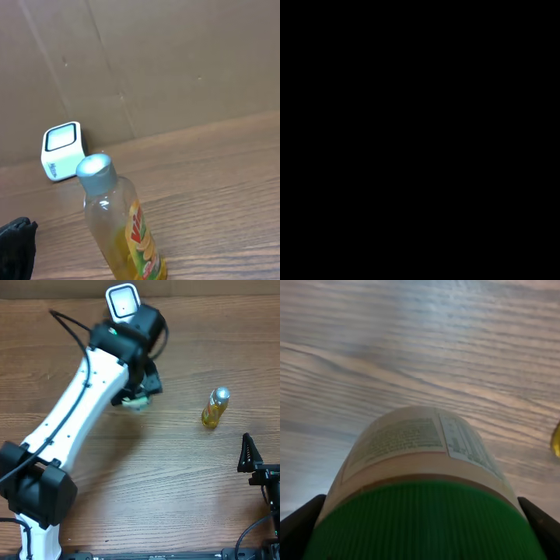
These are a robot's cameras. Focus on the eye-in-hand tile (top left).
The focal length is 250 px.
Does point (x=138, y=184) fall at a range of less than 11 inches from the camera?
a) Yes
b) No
b
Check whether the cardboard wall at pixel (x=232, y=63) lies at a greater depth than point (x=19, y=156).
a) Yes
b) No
b
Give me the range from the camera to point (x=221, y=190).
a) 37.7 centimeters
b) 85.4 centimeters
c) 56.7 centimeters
a
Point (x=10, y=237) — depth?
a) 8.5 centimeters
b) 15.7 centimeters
a
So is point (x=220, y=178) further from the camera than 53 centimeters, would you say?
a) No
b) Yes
a
